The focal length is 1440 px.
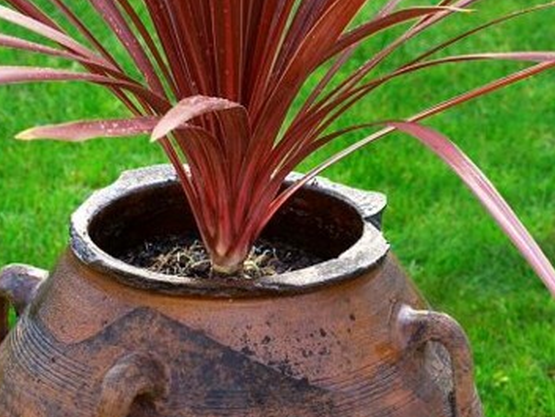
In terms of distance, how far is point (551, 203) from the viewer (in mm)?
3679

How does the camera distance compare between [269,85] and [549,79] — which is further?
[549,79]

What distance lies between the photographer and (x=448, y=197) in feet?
12.1

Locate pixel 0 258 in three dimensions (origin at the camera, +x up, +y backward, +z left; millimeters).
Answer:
(-120, -3429, 660)

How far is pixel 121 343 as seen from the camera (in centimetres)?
170

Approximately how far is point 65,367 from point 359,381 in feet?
1.16

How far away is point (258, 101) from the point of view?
1.71 metres

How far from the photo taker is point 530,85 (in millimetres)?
4289

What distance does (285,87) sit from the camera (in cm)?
167

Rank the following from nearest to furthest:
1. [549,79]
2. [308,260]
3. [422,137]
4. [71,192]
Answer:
[422,137] < [308,260] < [71,192] < [549,79]

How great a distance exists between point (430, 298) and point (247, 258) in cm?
148

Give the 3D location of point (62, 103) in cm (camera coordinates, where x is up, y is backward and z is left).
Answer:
(30, -409, 61)

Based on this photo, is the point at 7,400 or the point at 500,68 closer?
the point at 7,400

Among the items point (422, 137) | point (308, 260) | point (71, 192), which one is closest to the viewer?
point (422, 137)

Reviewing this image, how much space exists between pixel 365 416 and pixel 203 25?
495 millimetres

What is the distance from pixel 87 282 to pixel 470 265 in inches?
72.5

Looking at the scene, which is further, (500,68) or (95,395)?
(500,68)

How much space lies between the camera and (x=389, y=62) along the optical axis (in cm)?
443

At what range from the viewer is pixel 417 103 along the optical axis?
4127 millimetres

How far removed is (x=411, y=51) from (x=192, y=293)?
2.90 m

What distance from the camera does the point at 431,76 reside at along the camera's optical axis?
4267 millimetres

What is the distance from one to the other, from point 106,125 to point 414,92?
277 centimetres

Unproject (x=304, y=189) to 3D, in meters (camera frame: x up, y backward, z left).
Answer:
(0.03, -2.00, -0.04)
